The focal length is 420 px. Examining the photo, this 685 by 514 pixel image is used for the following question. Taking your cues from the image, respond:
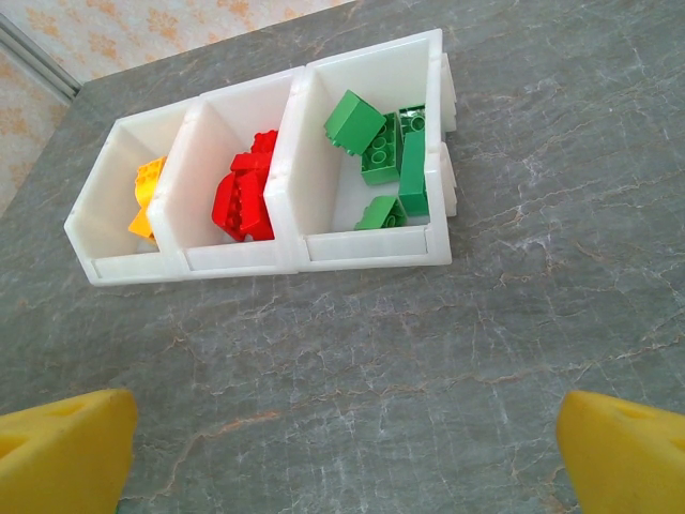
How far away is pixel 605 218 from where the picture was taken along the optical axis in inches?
11.29

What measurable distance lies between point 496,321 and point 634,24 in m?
0.291

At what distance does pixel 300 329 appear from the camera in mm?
340

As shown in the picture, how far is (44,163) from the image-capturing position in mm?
671

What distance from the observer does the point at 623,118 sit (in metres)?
0.317

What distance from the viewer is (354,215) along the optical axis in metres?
0.366

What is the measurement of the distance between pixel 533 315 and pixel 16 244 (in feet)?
2.186

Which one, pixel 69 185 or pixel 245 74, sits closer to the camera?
pixel 245 74

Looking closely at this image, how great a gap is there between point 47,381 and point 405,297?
0.382 meters

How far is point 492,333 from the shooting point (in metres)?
0.280

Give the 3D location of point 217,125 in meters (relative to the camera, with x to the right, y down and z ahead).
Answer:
(-0.130, -0.129, 0.421)

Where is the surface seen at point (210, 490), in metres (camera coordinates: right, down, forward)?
(-0.100, 0.174, 0.304)

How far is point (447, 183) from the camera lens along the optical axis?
27.9cm

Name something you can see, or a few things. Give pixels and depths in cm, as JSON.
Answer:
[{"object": "bins", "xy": [369, 248], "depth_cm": 30.2}]

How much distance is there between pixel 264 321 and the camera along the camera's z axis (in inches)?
14.03

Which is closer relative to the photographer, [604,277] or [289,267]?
[604,277]

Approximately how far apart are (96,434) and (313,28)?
1.889ft
